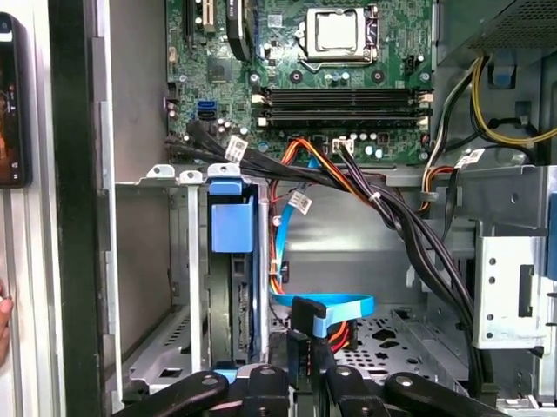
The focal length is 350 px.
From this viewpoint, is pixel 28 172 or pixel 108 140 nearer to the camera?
pixel 108 140

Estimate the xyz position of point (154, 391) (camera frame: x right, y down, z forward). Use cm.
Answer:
(-6.9, 9.9, 18.9)

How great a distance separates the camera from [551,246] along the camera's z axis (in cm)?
17.5

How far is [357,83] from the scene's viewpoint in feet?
1.036

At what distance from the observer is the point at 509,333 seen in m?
0.181

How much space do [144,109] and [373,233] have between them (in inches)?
9.28

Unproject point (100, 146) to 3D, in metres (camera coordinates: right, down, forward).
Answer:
(-0.090, -0.033, 0.173)

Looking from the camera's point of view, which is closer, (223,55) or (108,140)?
(108,140)

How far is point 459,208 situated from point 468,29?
0.459 ft

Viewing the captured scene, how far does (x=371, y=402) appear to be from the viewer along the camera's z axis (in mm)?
89

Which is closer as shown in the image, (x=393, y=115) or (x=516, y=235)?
(x=516, y=235)

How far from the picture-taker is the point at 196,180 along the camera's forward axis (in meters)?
0.183

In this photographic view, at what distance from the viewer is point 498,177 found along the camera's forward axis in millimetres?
215

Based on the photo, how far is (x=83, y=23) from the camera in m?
0.163

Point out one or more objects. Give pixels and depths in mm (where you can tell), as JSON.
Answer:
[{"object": "blue ribbon cable", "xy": [331, 308]}, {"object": "disk", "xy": [231, 260], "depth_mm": 192}]

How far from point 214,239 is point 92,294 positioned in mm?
66

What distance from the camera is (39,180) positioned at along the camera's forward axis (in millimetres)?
347

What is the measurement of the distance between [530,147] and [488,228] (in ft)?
0.335
